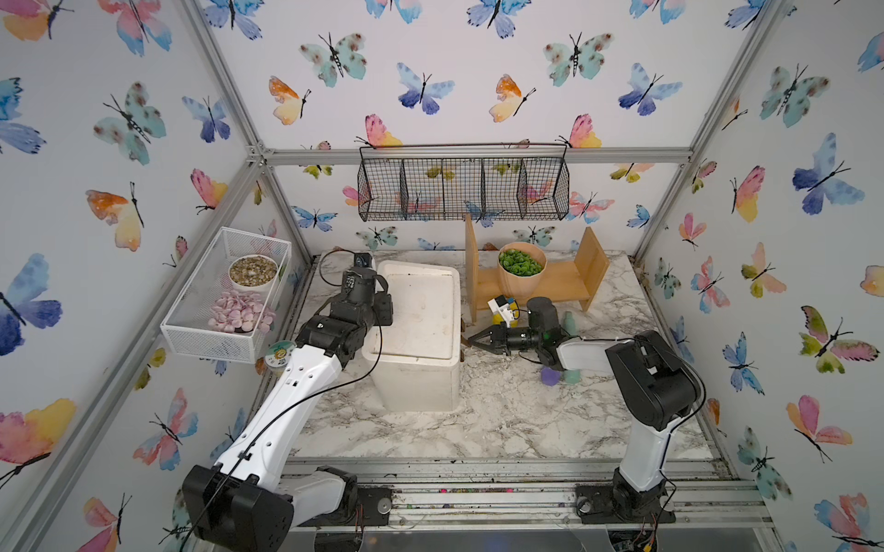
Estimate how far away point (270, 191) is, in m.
1.013
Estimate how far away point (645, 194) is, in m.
1.064
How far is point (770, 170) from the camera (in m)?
0.754
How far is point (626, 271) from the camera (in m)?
1.191
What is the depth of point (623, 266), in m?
1.207
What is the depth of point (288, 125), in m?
0.907
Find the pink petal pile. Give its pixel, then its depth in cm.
(233, 311), 63.8 cm
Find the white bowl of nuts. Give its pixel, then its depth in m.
(247, 272), 0.732 m
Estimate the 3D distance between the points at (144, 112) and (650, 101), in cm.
110.0
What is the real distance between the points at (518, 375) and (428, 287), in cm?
35.7
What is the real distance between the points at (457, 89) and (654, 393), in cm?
78.7
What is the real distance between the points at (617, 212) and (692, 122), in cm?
30.7
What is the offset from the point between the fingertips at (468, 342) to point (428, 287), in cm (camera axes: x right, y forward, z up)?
-9.7, -3.6, 13.8
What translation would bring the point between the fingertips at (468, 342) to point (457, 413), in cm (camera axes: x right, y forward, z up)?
-2.8, 1.4, -18.6
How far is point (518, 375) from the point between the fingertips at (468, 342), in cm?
19.1
